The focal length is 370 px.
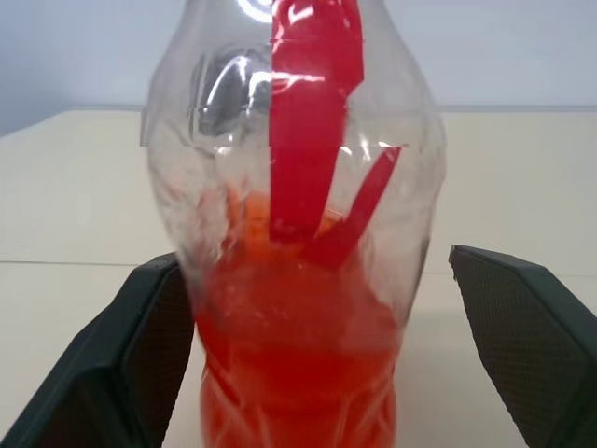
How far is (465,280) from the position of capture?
92 millimetres

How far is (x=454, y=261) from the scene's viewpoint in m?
0.097

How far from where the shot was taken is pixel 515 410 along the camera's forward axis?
0.239 feet

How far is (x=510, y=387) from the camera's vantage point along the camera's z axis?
73 mm

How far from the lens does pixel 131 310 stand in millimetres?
64

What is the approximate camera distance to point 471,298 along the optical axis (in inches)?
3.51

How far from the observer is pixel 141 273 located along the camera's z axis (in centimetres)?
7.4

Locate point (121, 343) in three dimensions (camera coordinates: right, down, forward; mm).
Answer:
(-28, 19, 59)

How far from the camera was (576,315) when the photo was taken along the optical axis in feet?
0.205

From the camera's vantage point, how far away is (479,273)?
86mm
